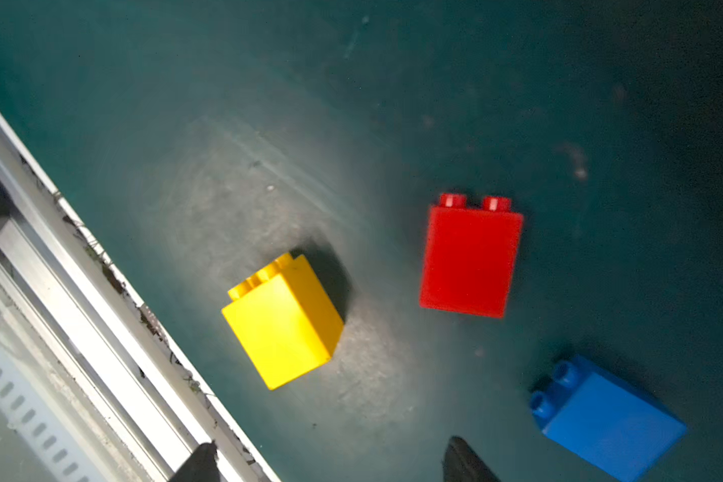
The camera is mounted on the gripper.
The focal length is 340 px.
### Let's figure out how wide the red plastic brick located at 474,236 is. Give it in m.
0.033 metres.

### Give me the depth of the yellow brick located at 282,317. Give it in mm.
135 millimetres.

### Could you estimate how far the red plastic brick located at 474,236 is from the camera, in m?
0.129 metres.

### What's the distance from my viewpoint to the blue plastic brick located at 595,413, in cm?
13.5 centimetres.

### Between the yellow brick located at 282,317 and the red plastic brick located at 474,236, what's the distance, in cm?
7.9 centimetres.

